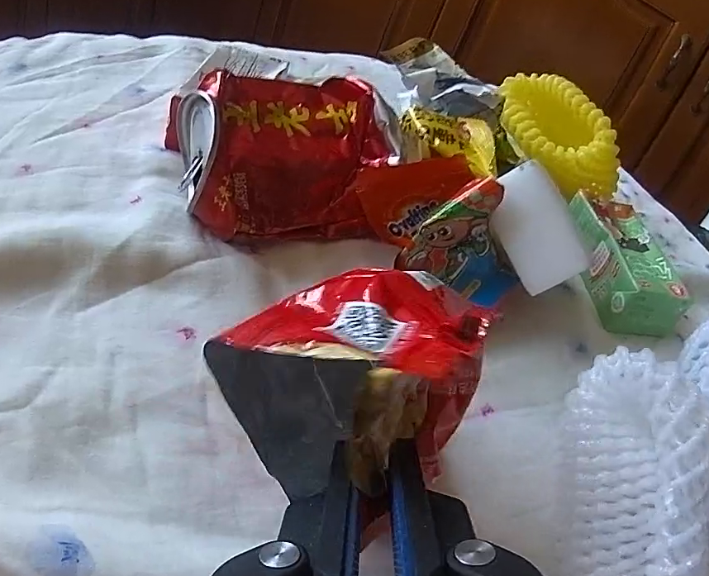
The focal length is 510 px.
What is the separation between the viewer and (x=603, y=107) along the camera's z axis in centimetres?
77.9

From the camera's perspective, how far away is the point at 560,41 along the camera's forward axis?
30.76 inches

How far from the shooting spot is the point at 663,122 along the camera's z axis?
2.340ft

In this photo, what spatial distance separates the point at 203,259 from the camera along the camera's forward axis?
0.745ft

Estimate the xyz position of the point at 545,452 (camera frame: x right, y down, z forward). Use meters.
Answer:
(0.079, 0.068, 0.197)

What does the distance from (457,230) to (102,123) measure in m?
0.22

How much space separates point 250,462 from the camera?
165 millimetres

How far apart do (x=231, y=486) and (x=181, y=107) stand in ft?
0.60

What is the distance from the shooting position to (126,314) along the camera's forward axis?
194 mm

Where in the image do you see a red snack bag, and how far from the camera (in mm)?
(367, 339), 115 mm

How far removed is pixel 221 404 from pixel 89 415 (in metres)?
0.05

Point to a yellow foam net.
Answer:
(561,132)

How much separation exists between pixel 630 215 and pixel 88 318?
0.30m

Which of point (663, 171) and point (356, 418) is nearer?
point (356, 418)

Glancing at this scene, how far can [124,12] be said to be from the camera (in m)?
1.21

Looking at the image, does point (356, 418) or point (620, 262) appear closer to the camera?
point (356, 418)

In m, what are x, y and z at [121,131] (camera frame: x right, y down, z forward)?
(-0.139, -0.095, 0.280)

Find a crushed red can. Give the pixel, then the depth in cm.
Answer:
(284, 157), 23.0 cm

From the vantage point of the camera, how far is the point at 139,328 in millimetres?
191

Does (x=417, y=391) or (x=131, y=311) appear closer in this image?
(x=417, y=391)
